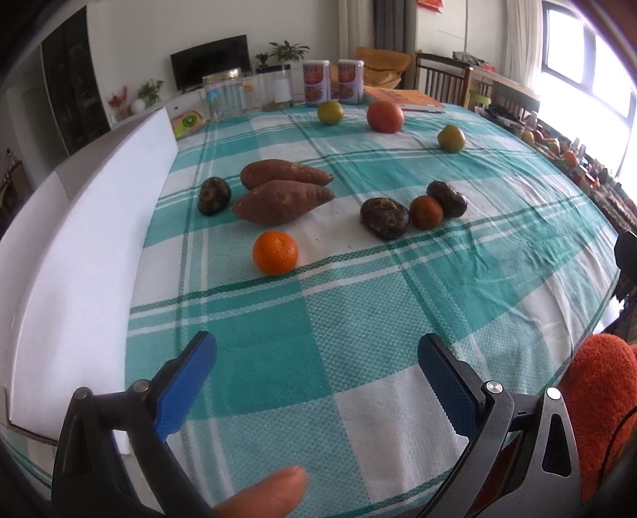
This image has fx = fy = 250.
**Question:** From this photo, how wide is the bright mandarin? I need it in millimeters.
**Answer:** 34 millimetres

